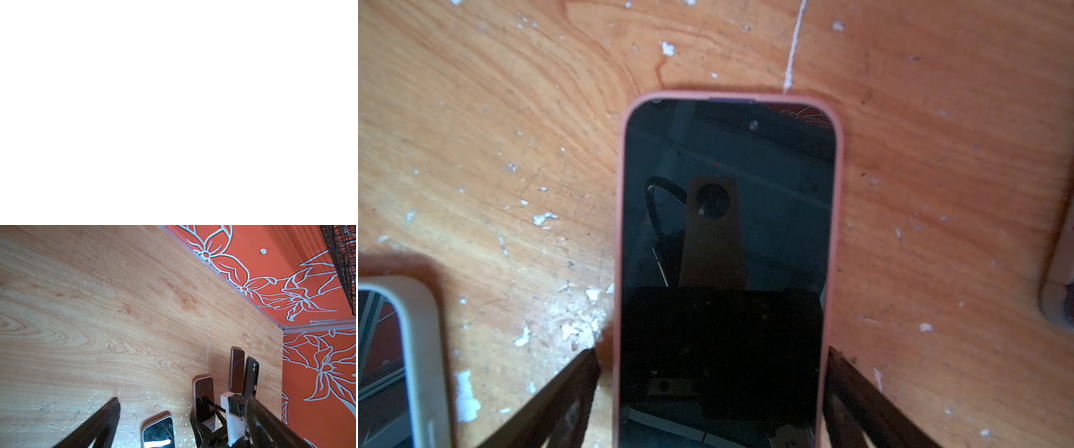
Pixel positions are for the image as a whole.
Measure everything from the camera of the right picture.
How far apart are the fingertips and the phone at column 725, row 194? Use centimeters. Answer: Roughly 5.9 cm.
